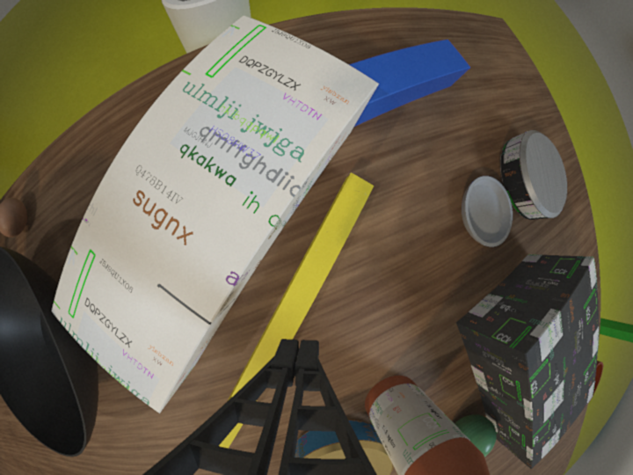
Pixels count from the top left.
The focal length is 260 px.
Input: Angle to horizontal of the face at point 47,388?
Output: Roughly 52 degrees
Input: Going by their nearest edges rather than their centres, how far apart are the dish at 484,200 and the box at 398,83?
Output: Roughly 8 cm
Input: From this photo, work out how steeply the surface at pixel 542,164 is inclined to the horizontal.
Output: Roughly 0 degrees
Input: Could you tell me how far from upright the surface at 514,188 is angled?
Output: Roughly 0 degrees
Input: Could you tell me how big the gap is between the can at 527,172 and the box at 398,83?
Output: Roughly 8 cm
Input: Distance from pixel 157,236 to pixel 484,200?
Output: Roughly 24 cm
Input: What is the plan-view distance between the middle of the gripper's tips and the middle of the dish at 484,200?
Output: Roughly 18 cm
